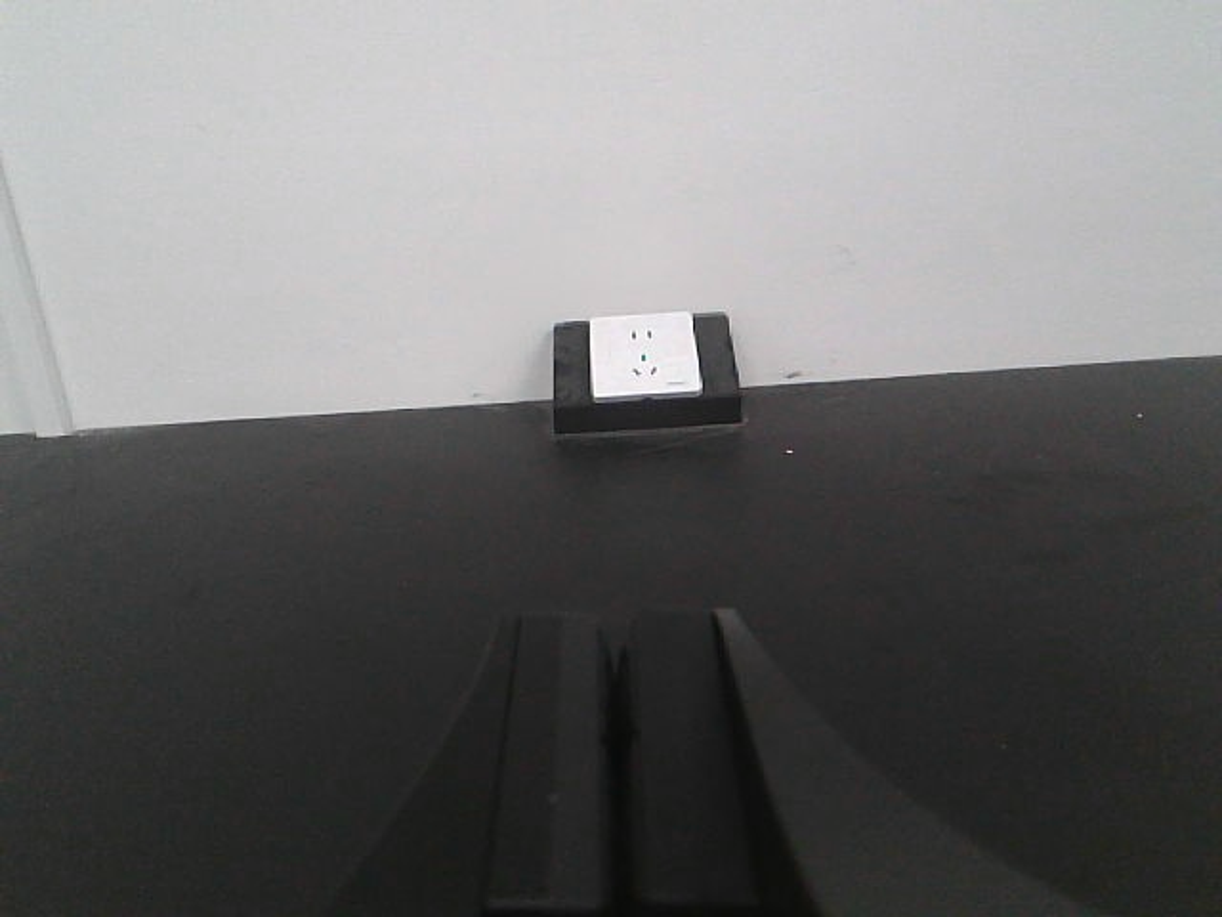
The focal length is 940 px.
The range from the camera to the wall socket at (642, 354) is 741 mm.
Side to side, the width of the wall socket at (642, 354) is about 84 mm.
